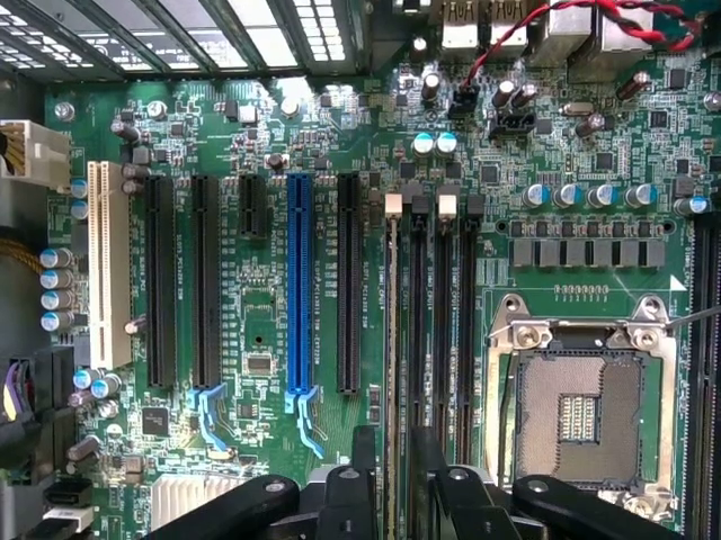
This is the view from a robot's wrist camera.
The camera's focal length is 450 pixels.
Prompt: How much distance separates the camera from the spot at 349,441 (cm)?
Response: 19.1

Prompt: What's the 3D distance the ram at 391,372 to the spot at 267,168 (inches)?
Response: 4.0

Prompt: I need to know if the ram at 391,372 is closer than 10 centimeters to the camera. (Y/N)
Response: N

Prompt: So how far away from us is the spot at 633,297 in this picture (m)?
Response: 0.180

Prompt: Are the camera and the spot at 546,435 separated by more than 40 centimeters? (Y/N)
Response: N

